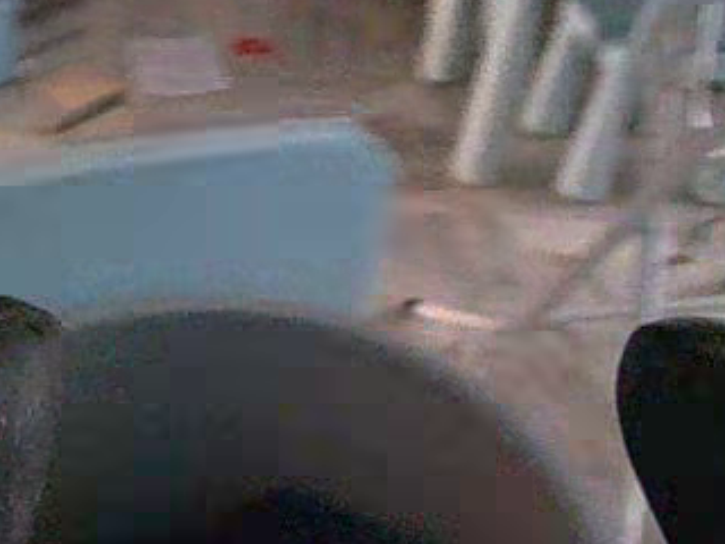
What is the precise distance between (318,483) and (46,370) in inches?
15.57

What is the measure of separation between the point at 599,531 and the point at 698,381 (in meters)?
0.284

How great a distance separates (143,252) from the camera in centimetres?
44.9

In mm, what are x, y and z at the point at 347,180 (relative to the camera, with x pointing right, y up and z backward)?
(-8, 48, -485)

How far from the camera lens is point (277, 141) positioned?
0.456 metres

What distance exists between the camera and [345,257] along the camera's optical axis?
1.671 ft

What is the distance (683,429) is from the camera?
0.092 meters

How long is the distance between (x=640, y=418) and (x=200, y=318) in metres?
0.354

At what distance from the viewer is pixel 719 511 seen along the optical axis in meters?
0.085

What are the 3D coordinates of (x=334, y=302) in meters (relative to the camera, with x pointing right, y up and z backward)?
(-0.017, -0.017, -0.520)

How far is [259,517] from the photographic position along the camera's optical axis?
0.445m

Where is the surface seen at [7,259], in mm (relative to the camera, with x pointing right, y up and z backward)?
(-166, 6, -419)

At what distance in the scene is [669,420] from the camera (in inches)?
3.75

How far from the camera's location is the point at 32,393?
0.285 feet

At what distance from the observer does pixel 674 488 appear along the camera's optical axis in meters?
0.094
